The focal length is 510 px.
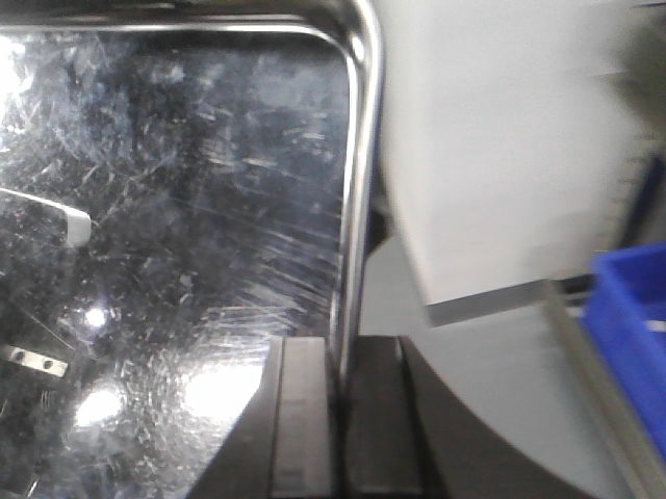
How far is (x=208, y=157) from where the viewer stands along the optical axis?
0.559 feet

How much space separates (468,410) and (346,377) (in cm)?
2.4

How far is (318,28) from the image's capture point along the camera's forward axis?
6.06 inches

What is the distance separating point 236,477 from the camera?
2.72 inches

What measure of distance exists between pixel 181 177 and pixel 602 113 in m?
0.86

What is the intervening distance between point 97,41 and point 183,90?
3.6 cm

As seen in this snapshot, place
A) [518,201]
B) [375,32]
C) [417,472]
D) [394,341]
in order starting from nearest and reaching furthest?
[417,472]
[394,341]
[375,32]
[518,201]

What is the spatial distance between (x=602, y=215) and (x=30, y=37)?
1160mm

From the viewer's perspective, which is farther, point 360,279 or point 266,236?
point 266,236

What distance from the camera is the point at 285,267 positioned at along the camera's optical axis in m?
0.16

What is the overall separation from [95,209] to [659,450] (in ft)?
2.95

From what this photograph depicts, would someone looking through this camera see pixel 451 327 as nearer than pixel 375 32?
No

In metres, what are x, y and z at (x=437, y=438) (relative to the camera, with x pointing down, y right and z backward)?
(0.029, 0.015, -0.072)

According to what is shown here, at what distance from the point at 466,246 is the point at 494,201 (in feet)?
0.49

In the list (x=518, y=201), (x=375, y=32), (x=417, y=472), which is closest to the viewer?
(x=417, y=472)

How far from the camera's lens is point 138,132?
174 millimetres

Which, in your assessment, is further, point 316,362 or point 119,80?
point 119,80

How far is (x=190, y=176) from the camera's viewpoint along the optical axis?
0.561 ft

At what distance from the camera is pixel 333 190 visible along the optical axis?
6.29 inches

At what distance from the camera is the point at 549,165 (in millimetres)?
931

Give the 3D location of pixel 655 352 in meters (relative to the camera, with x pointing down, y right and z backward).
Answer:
(0.192, 0.511, -0.823)

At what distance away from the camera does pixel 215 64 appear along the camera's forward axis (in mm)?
169

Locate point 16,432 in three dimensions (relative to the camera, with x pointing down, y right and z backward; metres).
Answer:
(0.068, -0.107, -0.174)
